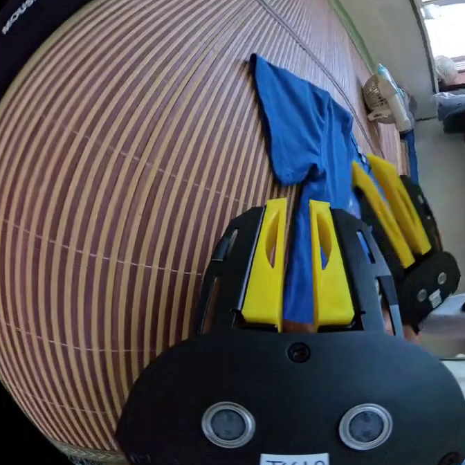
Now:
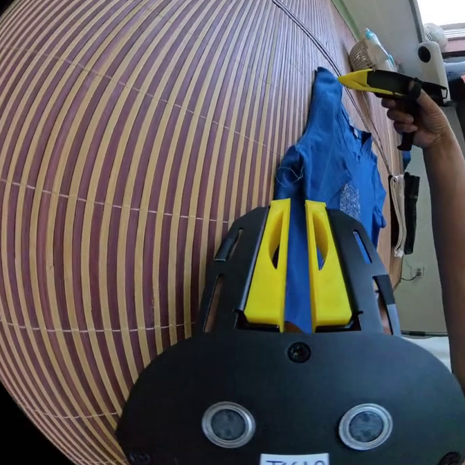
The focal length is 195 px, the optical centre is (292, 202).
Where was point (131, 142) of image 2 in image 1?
[207, 145]
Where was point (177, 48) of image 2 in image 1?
[235, 85]
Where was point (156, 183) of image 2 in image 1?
[220, 174]
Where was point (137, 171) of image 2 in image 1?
[209, 164]
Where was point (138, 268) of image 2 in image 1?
[200, 227]
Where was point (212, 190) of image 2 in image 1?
[254, 186]
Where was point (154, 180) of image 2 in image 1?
[219, 172]
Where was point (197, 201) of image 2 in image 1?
[244, 191]
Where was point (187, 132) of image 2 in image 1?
[241, 145]
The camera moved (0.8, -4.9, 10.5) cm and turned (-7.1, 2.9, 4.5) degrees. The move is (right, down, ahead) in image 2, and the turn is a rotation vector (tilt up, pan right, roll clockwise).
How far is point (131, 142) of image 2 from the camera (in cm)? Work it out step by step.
In image 1: (207, 145)
Lens distortion: too large to triangulate
Estimated depth ≈ 14.8 cm
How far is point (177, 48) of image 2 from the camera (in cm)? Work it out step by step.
In image 1: (235, 85)
Lens distortion: too large to triangulate
Estimated depth ≈ 17.9 cm
